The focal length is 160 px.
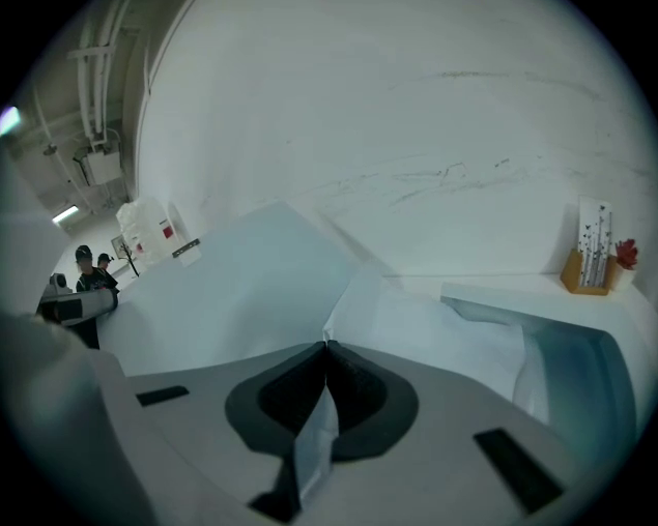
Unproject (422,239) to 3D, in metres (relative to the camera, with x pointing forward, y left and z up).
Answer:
(0.225, -0.148, 0.037)

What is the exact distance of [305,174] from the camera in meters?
0.26

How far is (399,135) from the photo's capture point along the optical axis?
0.17 metres

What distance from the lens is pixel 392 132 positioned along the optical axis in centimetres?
17.2

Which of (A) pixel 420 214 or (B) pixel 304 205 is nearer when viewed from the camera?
(A) pixel 420 214

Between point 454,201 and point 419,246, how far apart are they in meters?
0.09

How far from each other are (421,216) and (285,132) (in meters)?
0.28

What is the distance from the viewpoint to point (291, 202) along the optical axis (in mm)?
302

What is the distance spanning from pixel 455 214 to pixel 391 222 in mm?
98

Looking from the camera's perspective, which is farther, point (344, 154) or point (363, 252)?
point (363, 252)

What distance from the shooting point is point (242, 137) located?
27.1cm

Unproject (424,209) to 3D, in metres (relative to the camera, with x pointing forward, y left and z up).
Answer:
(0.204, -0.141, 0.079)

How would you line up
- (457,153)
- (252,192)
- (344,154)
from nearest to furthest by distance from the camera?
(457,153) < (344,154) < (252,192)

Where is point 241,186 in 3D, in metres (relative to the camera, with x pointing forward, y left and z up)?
(0.342, 0.220, 0.193)

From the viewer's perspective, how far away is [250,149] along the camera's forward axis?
0.28 m

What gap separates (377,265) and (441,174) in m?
0.18

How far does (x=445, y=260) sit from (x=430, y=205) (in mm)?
93

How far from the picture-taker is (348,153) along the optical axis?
0.21 m

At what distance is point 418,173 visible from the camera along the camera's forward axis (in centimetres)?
18.5

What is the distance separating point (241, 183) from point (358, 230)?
1.022 feet

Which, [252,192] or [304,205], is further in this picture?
[252,192]

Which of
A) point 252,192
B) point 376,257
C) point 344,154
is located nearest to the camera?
point 344,154

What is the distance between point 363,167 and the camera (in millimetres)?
214
